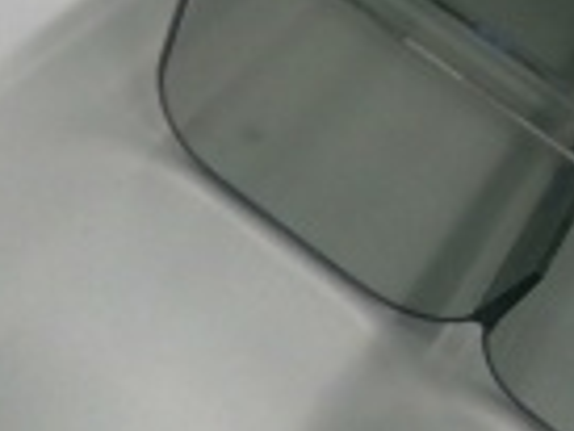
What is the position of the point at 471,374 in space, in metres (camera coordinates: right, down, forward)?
(0.028, 0.025, 0.144)

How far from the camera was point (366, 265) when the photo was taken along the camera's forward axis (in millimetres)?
146

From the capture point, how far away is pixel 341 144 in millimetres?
142

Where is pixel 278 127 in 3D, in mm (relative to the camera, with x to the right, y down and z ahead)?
(-2, -14, 146)

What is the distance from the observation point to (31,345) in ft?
0.396

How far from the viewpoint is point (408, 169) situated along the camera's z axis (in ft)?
0.467

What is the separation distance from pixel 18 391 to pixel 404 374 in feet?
0.189

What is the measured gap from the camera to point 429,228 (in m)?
0.150

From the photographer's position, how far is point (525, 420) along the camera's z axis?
143 mm

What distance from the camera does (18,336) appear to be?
121mm

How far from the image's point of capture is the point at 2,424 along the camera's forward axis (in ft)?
0.372

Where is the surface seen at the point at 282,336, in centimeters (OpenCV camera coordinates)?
(-0.1, 1.8, 13.6)

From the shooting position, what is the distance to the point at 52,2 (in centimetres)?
15.6
